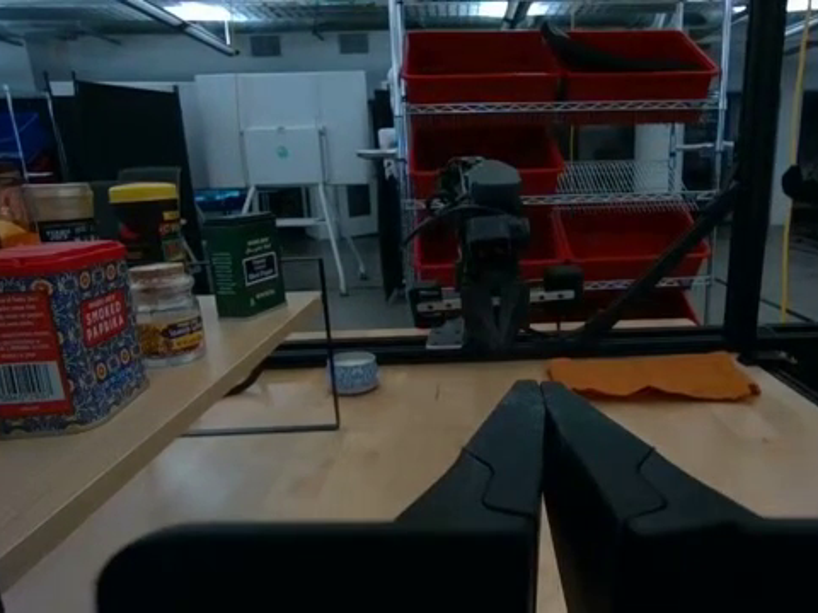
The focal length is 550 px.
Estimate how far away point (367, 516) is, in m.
0.436
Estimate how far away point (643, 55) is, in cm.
185.9
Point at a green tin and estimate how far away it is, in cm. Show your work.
Location: (241, 235)
Edges: (237, 217), (252, 314)
Size in the image = √((252 - 237)² + (314 - 217)²) = 98 px
Real size ≈ 7.9 cm
Distance = focal length · real size / size in the image = 550 · 7.9 / 98 = 44.3 cm
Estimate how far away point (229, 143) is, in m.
4.042
